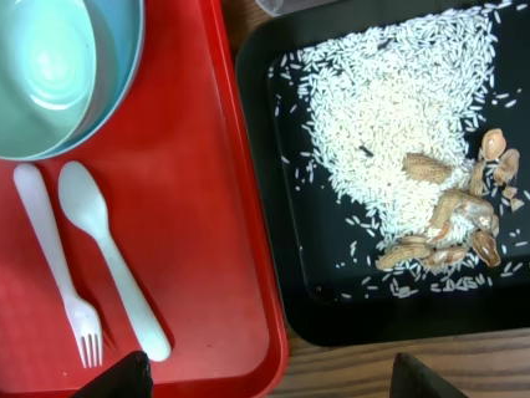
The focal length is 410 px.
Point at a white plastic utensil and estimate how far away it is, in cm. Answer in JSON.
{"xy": [81, 198], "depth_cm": 28.1}
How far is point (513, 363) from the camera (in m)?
0.265
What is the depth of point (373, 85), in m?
0.234
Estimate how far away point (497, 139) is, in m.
0.230
